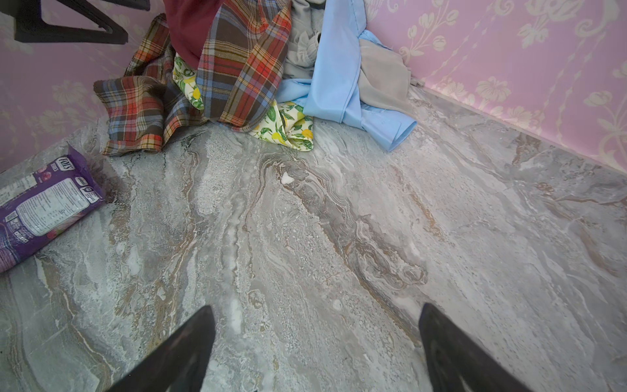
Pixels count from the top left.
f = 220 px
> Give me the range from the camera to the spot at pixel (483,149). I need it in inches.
13.9 inches
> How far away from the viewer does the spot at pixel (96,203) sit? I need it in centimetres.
31.0 centimetres
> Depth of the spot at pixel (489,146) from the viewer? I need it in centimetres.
35.5 centimetres
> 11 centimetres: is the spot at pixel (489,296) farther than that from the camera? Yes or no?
yes
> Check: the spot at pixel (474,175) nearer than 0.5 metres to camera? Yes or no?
yes
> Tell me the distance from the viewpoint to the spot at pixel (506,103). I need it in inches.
15.1 inches
